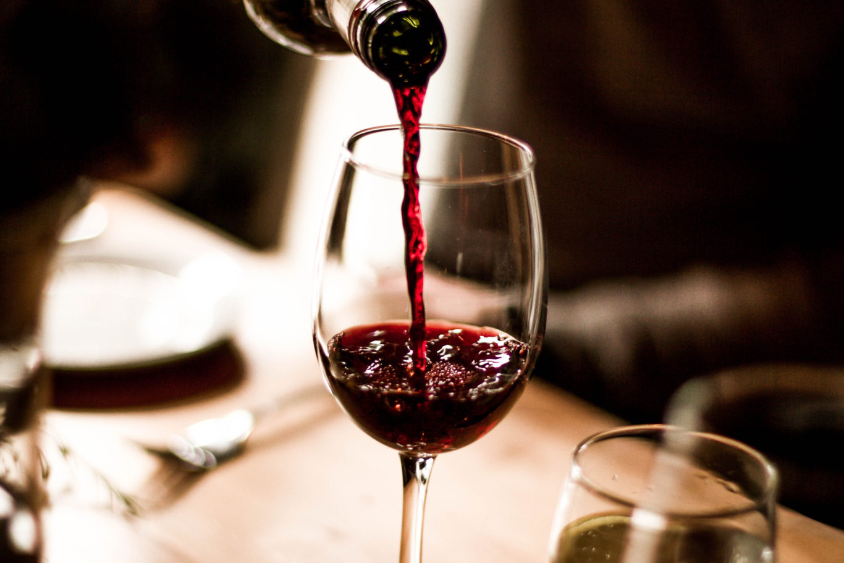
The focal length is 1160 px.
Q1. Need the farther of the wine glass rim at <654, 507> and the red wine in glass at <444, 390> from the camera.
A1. the red wine in glass

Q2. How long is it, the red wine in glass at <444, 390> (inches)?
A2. about 3.0 inches

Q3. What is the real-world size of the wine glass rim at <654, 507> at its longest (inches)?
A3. about 2.7 inches

